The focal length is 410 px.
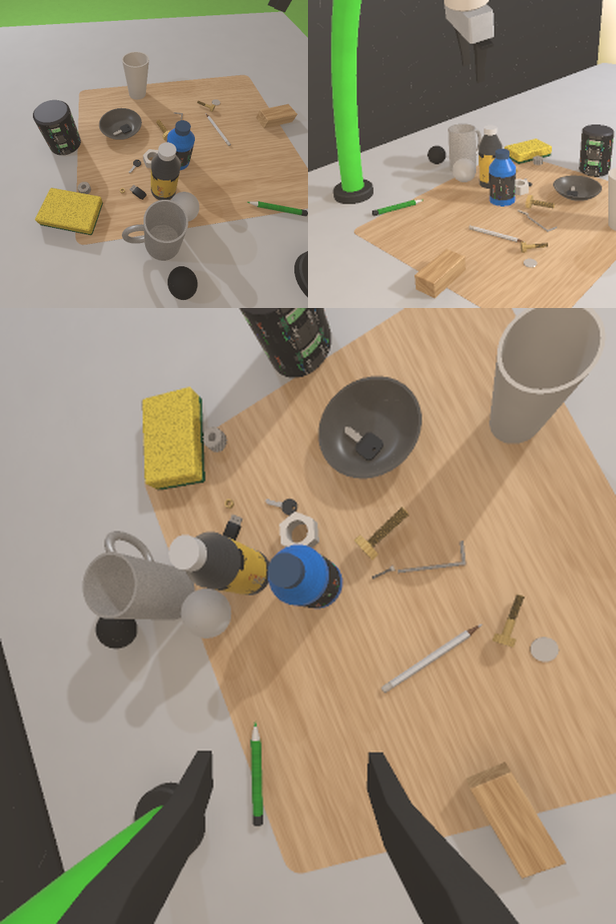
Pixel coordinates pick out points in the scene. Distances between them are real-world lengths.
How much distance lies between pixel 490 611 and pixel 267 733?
273 millimetres

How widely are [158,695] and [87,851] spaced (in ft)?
0.785

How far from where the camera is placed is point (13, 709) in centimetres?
60.5

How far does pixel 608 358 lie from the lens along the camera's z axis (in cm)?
39.5

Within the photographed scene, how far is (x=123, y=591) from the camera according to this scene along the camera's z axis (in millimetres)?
470

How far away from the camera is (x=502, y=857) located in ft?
1.342

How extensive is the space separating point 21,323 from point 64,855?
30.23 inches

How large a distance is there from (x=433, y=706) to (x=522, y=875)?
6.27 inches

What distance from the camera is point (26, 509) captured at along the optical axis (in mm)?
581

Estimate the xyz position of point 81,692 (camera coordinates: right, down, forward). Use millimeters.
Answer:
(-310, 103, 548)

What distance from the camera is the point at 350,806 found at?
1.470 feet

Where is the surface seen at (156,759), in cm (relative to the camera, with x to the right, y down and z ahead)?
(-19.3, 18.1, 51.4)

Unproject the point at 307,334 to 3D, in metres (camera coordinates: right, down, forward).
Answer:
(-0.002, -0.281, 0.413)

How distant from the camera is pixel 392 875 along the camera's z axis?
1.429ft

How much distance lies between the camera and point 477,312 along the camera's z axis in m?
0.425

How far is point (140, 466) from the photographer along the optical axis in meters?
0.530

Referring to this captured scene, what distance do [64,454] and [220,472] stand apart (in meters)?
0.249
